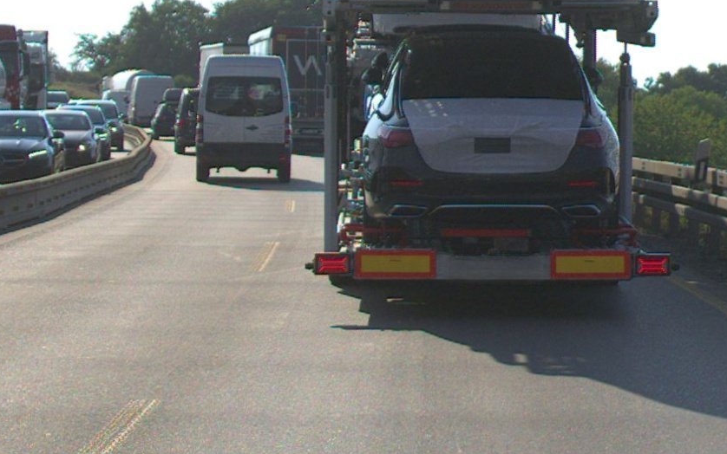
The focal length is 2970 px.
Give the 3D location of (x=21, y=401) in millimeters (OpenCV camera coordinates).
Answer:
(-1723, 873, 15167)

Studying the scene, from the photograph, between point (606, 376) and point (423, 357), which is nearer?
point (606, 376)

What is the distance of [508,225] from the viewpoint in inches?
879

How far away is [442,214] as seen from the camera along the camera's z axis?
20.6 metres

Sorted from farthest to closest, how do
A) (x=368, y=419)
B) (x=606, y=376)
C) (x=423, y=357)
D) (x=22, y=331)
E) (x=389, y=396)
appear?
(x=22, y=331)
(x=423, y=357)
(x=606, y=376)
(x=389, y=396)
(x=368, y=419)

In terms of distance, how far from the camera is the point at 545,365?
1728 cm

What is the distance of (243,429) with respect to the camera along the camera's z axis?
45.9 feet

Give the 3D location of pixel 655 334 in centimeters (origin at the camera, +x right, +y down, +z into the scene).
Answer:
(196, 72, 1988)

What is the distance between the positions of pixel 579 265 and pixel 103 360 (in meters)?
4.11

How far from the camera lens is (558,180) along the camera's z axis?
20.4m

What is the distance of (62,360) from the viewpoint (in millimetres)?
17475

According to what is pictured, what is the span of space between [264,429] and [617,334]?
6656mm

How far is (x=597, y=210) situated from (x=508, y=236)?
1818mm

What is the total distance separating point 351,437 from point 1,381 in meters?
3.12

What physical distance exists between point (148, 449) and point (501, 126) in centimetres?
767

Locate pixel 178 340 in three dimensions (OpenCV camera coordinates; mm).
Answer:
(-1181, 721, 19123)

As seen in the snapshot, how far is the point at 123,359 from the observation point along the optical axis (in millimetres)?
17542

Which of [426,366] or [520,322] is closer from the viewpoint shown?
[426,366]

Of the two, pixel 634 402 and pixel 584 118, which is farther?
pixel 584 118

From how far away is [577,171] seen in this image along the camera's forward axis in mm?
20440

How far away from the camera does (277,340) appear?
19111 mm

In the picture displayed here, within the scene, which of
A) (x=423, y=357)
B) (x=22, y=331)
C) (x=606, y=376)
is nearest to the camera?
(x=606, y=376)

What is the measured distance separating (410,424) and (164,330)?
590 cm
